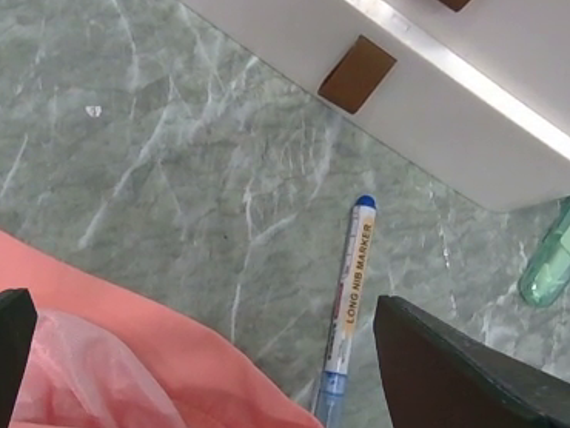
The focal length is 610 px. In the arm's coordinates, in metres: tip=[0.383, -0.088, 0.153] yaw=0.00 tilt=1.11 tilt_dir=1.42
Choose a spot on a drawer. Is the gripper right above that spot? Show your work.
Drawer: pixel (569, 30)
Going straight down, the gripper lands at: (133, 330)
Gap right in the image ≈ 0.133 m
Gap up in the image ≈ 0.102 m
Image right, in the arm's axes = (cos(yaw), sin(yaw)) = (cos(0.00), sin(0.00)) = (1.000, 0.000)
Image up, in the arm's axes = (-sin(yaw), cos(yaw)) = (0.000, 1.000)
Move = gap right × image right + gap up × image up = 0.133 × (1.000, 0.000) + 0.102 × (0.000, 1.000) = (0.133, 0.102) m
Target = tip + move = (0.383, -0.088) + (0.133, 0.102) = (0.516, 0.014) m
Distance to move = √(0.133² + 0.102²) = 0.168 m
Lined up (within 0.02 m)? 0.168 ≥ 0.02, so no
